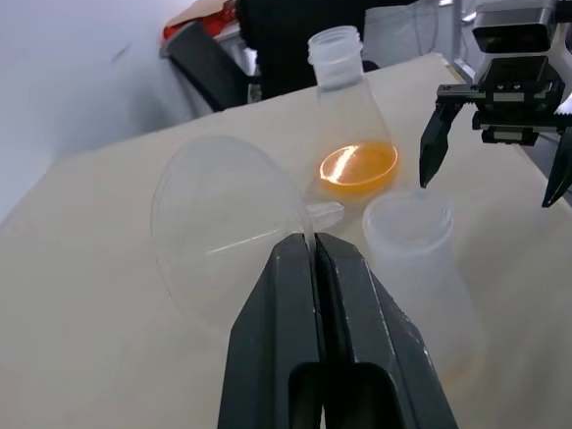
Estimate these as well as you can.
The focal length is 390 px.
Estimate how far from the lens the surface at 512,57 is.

0.248 m

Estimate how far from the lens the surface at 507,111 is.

0.268 m

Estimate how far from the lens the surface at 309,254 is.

0.081 m

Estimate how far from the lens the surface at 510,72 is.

0.250 m

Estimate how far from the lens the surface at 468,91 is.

0.276 m

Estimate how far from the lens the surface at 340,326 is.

0.063 m

